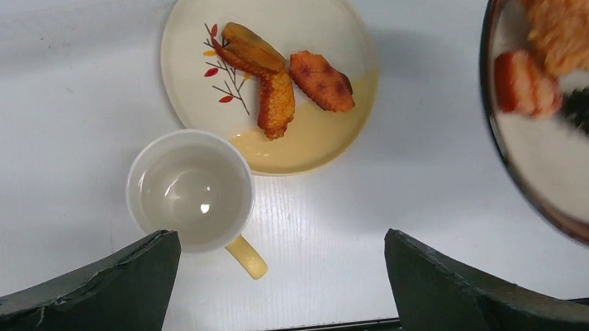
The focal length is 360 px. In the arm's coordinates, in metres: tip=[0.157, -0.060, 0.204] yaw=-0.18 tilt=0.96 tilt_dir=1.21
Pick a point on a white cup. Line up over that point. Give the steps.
White cup: pixel (192, 193)
Spot straight below the gripper: (244, 235)
Gap right in the picture ≈ -0.036 m
Gap up in the picture ≈ 0.035 m
Picture right, in the arm's axes = (cos(yaw), sin(yaw)) = (cos(-0.18), sin(-0.18)) = (0.984, -0.179)
Picture up, in the arm's axes = (-sin(yaw), cos(yaw)) = (0.179, 0.984)
Move = gap right × picture right + gap up × picture up = -0.036 × (0.984, -0.179) + 0.035 × (0.179, 0.984) = (-0.029, 0.041) m
Target = tip + move = (0.157, -0.060) + (-0.029, 0.041) = (0.128, -0.019) m
Distance to move = √((-0.029)² + 0.041²) = 0.050 m
Lined up already (within 0.02 m)? 0.050 ≥ 0.02, so no
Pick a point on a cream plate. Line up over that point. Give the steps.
Cream plate: pixel (317, 26)
Spot straight below the gripper: (244, 235)
Gap right in the picture ≈ 0.082 m
Gap up in the picture ≈ 0.205 m
Picture right, in the arm's axes = (cos(yaw), sin(yaw)) = (cos(-0.18), sin(-0.18)) = (0.984, -0.179)
Picture up, in the arm's axes = (-sin(yaw), cos(yaw)) = (0.179, 0.984)
Move = gap right × picture right + gap up × picture up = 0.082 × (0.984, -0.179) + 0.205 × (0.179, 0.984) = (0.117, 0.187) m
Target = tip + move = (0.157, -0.060) + (0.117, 0.187) = (0.274, 0.127) m
Distance to move = √(0.117² + 0.187²) = 0.221 m
Lined up already (within 0.02 m)? 0.221 ≥ 0.02, so no
